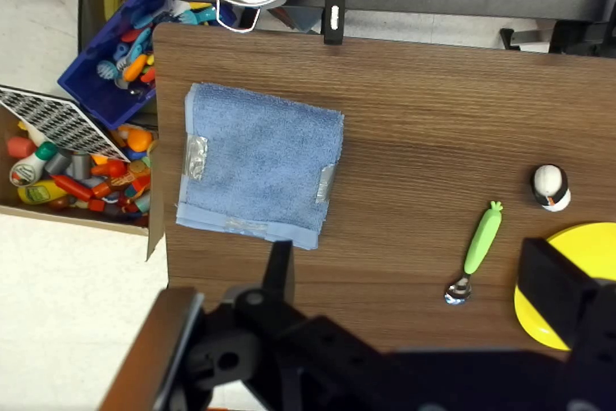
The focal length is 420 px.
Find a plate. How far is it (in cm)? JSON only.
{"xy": [615, 252], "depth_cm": 52.1}
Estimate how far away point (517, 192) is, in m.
0.50
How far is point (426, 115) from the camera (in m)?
0.47
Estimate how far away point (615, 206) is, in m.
0.51
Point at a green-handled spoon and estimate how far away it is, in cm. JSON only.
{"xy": [483, 240], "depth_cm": 50.8}
